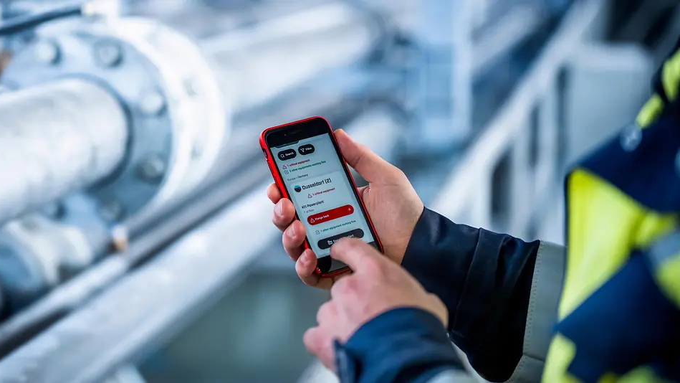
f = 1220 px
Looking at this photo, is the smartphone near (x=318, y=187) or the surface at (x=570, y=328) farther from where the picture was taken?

smartphone near (x=318, y=187)

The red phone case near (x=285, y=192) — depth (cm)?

98.5

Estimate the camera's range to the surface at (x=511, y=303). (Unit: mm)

1008

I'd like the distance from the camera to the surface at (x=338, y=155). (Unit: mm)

1012

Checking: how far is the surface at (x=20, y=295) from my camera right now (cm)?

138.3

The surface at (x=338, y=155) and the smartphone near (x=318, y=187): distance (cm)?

3.6

